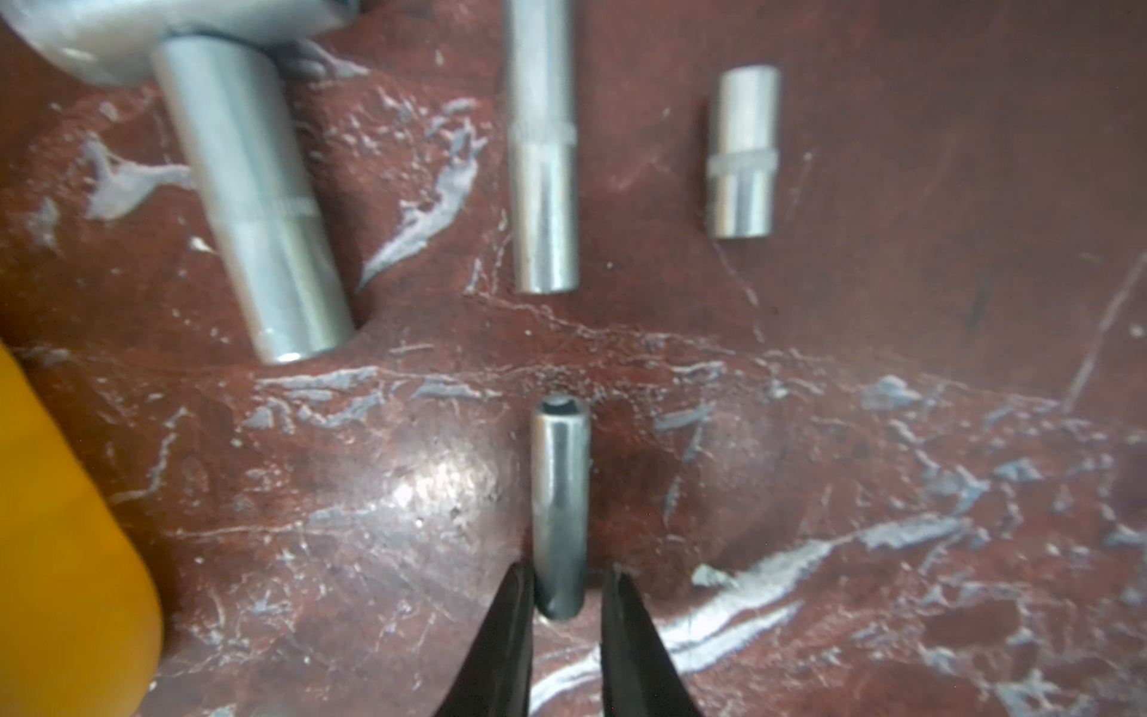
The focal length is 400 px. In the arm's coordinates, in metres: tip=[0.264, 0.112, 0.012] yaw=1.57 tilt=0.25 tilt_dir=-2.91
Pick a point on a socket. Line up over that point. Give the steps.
Socket: at (560, 497)
Where the gripper would land: (566, 582)
Gap right in the image ≈ -0.001 m
Gap up in the image ≈ 0.023 m
Image right, in the arm's axes = (cos(yaw), sin(yaw)) = (cos(1.57), sin(1.57)) = (0.001, 1.000)
Image up, in the arm's axes = (-sin(yaw), cos(yaw)) = (-1.000, 0.001)
Move = gap right × image right + gap up × image up = -0.001 × (0.001, 1.000) + 0.023 × (-1.000, 0.001) = (-0.023, -0.001) m
New position = tip + move = (0.264, 0.112) + (-0.023, -0.001) = (0.241, 0.111) m
Length of the move = √((-0.023)² + (-0.001)²) = 0.023 m
Lined up before moving (within 0.02 m)? 0.023 ≥ 0.02, so no
